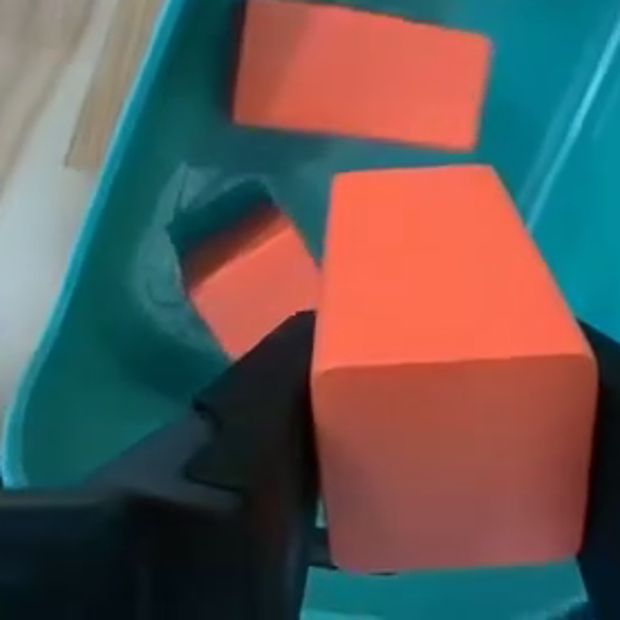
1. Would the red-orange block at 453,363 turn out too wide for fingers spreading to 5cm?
nope
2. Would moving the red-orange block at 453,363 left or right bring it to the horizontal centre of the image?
left
